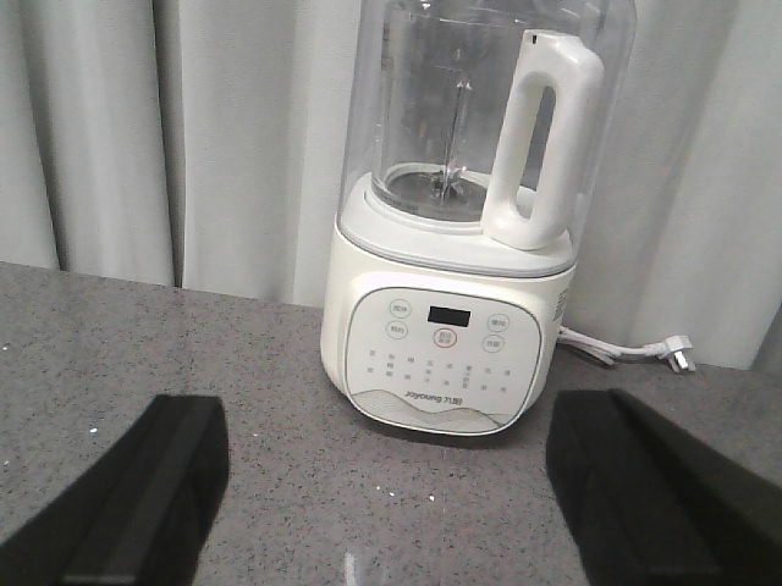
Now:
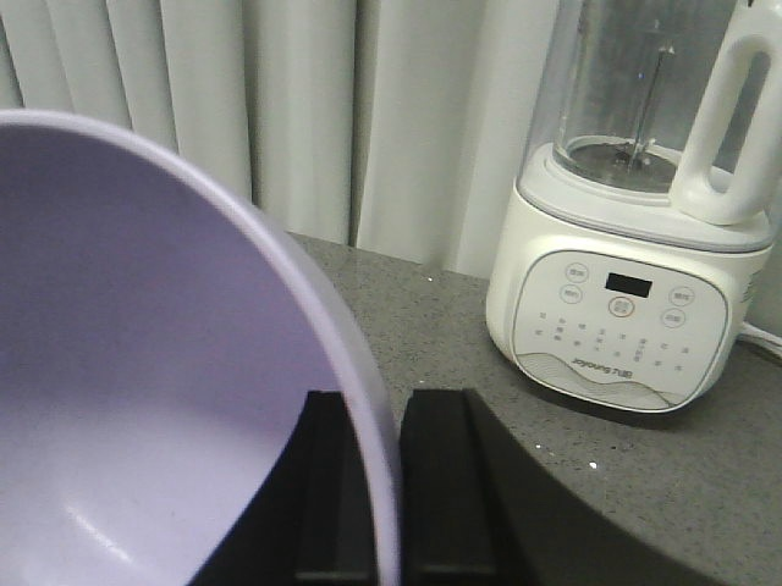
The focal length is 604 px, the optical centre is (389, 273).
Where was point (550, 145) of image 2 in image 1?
[368, 176]
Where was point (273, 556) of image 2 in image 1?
on the gripper
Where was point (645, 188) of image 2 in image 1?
[459, 217]
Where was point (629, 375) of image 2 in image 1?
[459, 402]
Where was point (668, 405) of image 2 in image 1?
[498, 426]
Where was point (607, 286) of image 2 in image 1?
[430, 319]
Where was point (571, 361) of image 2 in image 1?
[404, 395]
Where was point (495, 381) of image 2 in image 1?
[334, 421]
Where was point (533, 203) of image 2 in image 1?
[354, 241]
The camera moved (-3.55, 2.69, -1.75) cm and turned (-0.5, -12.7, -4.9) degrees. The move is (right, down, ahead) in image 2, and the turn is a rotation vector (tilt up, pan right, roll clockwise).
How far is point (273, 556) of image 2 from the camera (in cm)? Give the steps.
Same point in image 1: it moves with the camera, so can't triangulate
Estimated depth ≈ 7.0 cm
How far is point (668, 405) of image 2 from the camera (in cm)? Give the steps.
Same point in image 1: (498, 426)
Lens distortion: small
Corrected for the turn = (498, 426) rotated by (0.5, 12.7, 4.9) degrees = (629, 446)
Parallax in y = 446 - 405 = 41 px
Pixels from centre = 446 - 273 = 173 px
Depth = (focal length · move down - pixels from centre · move ahead) / parallax = (604 · 2.69 - 173 · (-1.75)) / 41 = (1624.76 - (-302.75)) / 41 = 1927.51 / 41 = 47.0 cm
